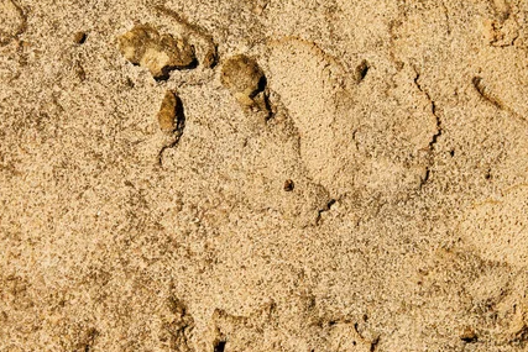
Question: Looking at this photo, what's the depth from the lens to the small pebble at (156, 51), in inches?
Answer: Close to 11.8 inches.

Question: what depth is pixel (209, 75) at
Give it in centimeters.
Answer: Pixel (209, 75) sits about 30.1 centimeters away.

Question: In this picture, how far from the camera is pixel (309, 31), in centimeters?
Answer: It's about 30.3 centimeters away.

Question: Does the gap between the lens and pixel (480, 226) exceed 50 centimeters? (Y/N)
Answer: N

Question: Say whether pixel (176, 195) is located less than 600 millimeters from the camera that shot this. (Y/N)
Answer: Y

